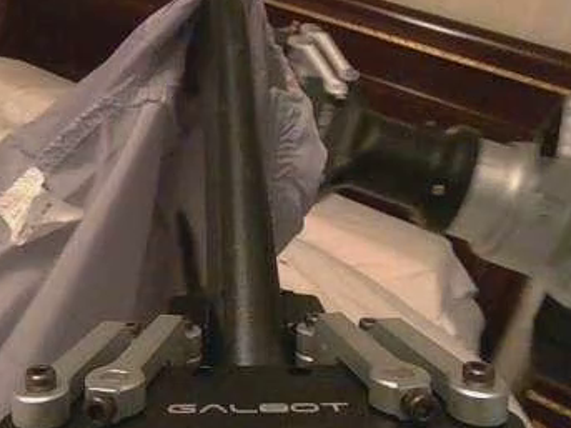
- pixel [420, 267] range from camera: 1.4 metres
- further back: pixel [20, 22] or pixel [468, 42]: pixel [20, 22]
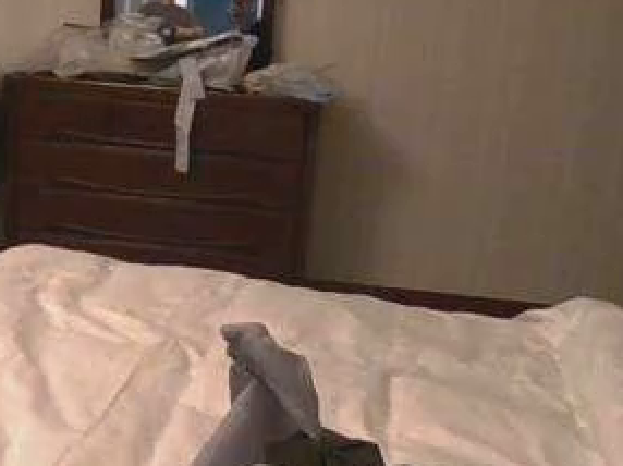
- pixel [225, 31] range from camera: 3.5 metres
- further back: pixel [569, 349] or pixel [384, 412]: pixel [569, 349]
